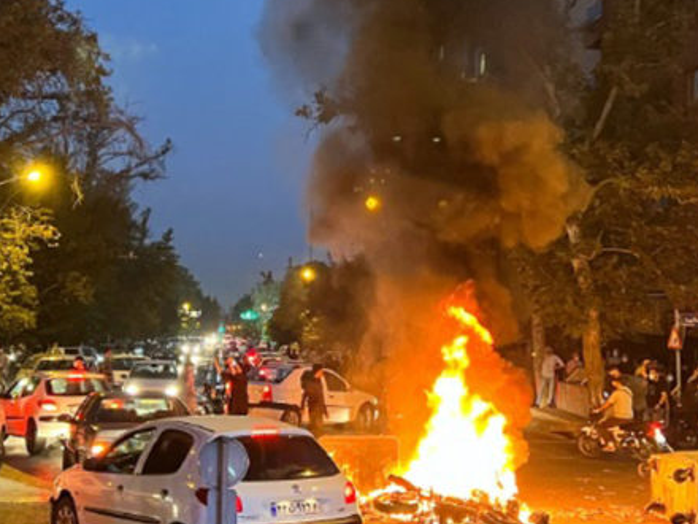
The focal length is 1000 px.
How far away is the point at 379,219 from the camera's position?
23286mm

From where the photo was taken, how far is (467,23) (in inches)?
975

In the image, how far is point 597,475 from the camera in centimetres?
1661

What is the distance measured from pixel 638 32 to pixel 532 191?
6.41 m

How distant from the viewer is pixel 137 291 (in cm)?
5757

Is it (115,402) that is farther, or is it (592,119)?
(592,119)

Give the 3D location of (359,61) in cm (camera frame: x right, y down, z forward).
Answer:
(24, -480, 2431)

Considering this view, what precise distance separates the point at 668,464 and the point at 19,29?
20.5 meters

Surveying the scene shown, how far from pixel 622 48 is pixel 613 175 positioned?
11.1ft

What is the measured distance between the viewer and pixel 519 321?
30852 mm

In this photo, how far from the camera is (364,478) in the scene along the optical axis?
12999mm

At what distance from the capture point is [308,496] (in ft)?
26.9

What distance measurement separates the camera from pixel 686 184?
83.0 feet

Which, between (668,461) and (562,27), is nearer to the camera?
(668,461)

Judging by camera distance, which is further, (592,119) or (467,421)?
(592,119)

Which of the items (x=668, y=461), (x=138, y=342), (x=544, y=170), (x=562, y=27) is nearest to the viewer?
(x=668, y=461)

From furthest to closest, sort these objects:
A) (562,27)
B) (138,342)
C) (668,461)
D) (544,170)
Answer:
(138,342), (562,27), (544,170), (668,461)

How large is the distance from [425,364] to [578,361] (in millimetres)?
11043

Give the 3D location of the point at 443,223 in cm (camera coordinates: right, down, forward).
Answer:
(214, -87, 2289)

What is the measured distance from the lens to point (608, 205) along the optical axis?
26.6 metres

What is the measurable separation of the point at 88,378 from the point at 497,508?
986cm

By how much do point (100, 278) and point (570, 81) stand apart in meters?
25.3

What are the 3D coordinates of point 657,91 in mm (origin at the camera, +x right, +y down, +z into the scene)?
(9242, -5093, 30568)
